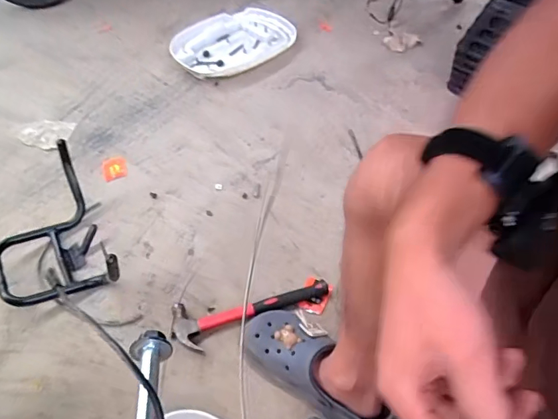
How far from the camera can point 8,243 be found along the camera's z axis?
882 mm

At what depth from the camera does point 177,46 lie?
1.32m

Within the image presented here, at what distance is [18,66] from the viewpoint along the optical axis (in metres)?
1.41

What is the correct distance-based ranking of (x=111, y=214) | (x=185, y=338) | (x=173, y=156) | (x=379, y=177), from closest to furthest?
1. (x=379, y=177)
2. (x=185, y=338)
3. (x=111, y=214)
4. (x=173, y=156)

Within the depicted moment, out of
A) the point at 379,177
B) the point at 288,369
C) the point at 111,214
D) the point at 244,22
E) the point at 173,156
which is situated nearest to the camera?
the point at 379,177

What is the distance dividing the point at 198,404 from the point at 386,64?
0.99 meters

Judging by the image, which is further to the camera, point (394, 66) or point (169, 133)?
point (394, 66)

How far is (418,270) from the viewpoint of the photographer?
0.863 feet

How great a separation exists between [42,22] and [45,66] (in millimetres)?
259

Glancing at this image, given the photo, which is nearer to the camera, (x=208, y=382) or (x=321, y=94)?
(x=208, y=382)

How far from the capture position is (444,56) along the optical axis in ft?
4.36

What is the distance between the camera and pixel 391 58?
1300 millimetres

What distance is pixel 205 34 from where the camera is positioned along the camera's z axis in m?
1.39

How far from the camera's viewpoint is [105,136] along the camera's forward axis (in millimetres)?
1150

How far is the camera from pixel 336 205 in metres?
0.97

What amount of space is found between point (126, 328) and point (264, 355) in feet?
0.86

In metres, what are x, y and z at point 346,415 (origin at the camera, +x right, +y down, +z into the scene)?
(0.097, 0.298, 0.665)

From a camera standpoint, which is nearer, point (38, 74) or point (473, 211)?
point (473, 211)

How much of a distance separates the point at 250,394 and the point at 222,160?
0.53 meters

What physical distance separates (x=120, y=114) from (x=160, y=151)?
0.21m

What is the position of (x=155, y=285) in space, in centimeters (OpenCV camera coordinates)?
(-23.4, 14.4, 86.2)

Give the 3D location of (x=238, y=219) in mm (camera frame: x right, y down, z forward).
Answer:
(-84, 20, 950)

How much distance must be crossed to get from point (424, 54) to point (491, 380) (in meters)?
1.26
